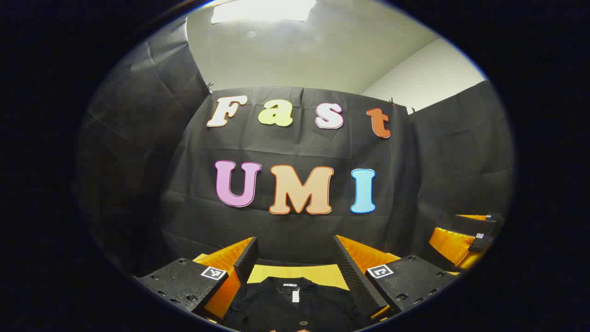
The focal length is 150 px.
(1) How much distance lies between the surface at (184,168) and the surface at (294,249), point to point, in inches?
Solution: 36.9 inches
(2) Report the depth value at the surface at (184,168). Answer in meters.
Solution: 0.805 meters
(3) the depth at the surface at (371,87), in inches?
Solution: 52.7 inches
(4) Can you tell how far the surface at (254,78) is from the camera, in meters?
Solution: 1.381 meters
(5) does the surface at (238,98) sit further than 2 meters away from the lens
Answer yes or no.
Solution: No
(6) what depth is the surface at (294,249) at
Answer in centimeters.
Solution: 70.4 centimeters
